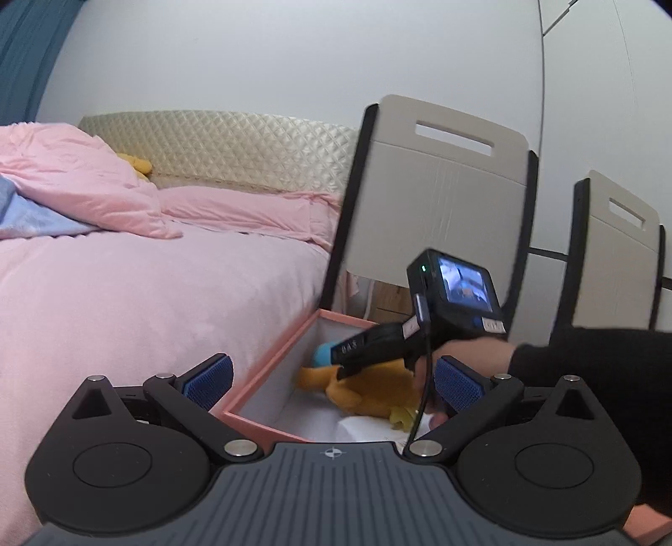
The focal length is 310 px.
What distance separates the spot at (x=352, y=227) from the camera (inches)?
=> about 20.2 in
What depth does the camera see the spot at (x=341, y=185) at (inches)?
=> about 49.8 in
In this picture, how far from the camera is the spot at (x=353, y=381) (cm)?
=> about 32.4 cm
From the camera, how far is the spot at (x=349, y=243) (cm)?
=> about 51.5 cm
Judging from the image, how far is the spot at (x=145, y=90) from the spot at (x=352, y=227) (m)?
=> about 1.713 m
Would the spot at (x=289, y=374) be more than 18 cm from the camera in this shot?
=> yes
